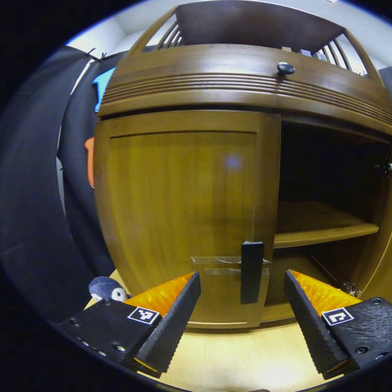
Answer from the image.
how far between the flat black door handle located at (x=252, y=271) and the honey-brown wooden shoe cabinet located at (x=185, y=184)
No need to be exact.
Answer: ~0.17 m
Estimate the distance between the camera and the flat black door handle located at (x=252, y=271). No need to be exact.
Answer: ~0.22 m
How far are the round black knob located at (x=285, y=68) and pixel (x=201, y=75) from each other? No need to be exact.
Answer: ~0.11 m
